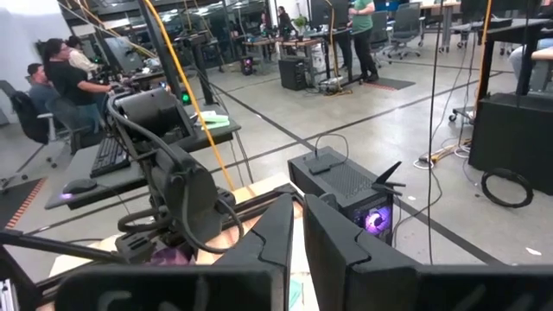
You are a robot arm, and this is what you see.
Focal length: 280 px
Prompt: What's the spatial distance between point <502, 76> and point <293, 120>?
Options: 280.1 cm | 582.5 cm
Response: 280.1 cm

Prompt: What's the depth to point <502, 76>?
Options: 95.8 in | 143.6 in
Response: 143.6 in

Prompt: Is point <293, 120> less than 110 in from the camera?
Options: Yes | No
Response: No

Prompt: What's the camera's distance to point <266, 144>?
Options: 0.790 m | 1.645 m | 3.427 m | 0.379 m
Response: 3.427 m

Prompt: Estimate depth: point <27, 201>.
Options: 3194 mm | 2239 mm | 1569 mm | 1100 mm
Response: 3194 mm

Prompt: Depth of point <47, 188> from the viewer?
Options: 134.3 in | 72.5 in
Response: 134.3 in

